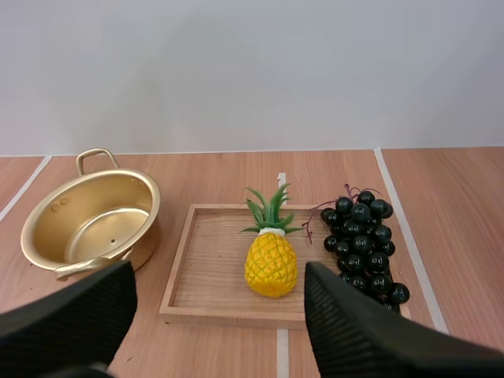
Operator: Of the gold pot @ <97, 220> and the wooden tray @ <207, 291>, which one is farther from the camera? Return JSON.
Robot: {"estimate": "gold pot"}
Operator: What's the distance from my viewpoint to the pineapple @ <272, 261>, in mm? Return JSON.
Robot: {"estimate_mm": 314}
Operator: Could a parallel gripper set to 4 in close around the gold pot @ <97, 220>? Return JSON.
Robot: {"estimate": false}
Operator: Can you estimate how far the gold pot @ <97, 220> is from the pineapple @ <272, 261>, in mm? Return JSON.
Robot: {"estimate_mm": 286}
